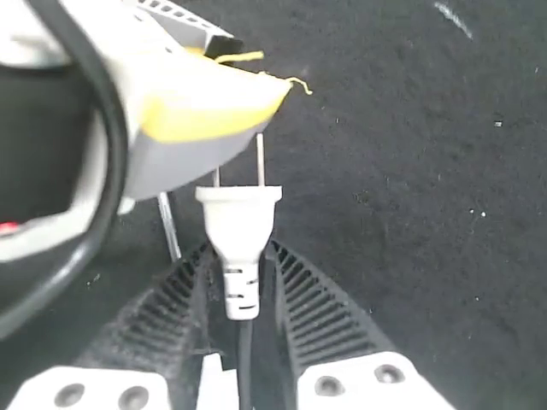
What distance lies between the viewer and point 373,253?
194 mm

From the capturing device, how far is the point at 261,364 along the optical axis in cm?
17.1

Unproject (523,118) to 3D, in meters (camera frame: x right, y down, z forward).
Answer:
(0.154, -0.049, 0.236)

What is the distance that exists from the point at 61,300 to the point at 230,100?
130 mm

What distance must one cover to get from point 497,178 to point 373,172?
0.238 ft

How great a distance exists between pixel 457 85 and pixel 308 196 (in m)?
0.12

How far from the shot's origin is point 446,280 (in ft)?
0.64

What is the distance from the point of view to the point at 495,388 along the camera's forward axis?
0.589 feet

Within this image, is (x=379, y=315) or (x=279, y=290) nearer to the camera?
(x=279, y=290)

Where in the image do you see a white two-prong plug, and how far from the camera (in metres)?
[238,213], 0.112 metres

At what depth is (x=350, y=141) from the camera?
0.698 feet

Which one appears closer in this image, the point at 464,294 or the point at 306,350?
the point at 306,350

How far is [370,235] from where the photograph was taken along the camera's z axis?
197mm

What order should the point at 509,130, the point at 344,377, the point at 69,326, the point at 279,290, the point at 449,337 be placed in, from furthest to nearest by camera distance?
the point at 509,130, the point at 449,337, the point at 69,326, the point at 279,290, the point at 344,377

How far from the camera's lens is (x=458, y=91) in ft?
0.77

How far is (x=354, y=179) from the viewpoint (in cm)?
20.6

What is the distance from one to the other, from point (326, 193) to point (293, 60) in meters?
0.08

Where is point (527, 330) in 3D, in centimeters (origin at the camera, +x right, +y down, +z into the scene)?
(12.8, 6.4, 19.1)
